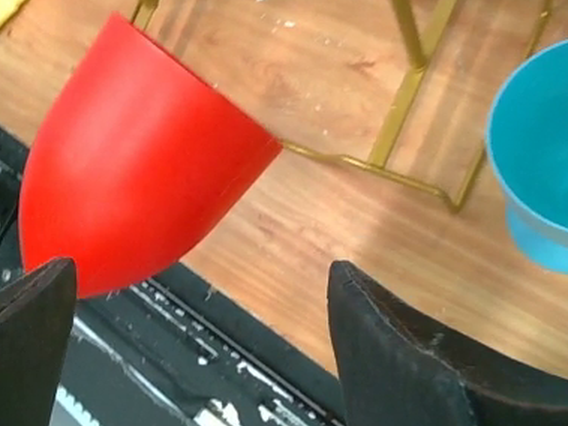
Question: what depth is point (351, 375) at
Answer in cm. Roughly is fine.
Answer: 12 centimetres

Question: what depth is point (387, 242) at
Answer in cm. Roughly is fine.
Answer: 42 centimetres

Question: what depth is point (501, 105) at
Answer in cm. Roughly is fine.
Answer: 25 centimetres

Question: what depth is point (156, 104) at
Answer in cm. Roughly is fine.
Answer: 19 centimetres

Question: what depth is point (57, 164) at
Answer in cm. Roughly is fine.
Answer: 20 centimetres

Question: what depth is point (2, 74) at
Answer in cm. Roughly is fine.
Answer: 59 centimetres

